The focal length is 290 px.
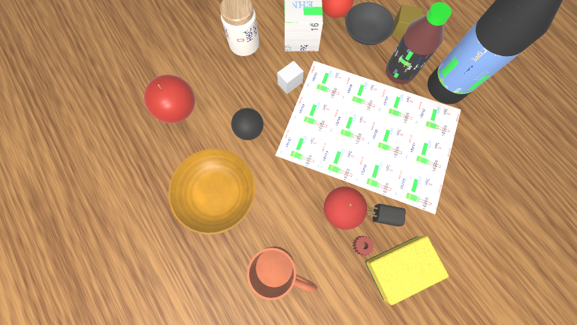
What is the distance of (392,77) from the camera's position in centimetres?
55.8

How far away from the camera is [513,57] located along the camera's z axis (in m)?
0.42

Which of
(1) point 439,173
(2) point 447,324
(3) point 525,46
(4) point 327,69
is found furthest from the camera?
(4) point 327,69

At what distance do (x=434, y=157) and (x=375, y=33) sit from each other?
0.27 metres

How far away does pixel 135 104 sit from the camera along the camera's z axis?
1.817ft

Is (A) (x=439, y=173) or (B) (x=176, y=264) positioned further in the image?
(A) (x=439, y=173)

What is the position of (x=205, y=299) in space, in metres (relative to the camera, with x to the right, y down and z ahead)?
(-0.133, 0.220, 0.467)

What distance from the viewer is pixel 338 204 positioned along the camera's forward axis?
0.45 meters

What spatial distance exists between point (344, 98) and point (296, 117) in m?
0.10

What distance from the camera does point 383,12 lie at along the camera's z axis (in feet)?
1.91

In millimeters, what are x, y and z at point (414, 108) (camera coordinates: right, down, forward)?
(240, -104, 554)

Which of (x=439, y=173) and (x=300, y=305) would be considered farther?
(x=439, y=173)

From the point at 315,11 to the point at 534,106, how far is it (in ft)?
1.49

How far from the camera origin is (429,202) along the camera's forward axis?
1.666 feet

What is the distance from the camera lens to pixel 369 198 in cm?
50.9

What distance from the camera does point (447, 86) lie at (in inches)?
20.30

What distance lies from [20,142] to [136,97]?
22.1cm
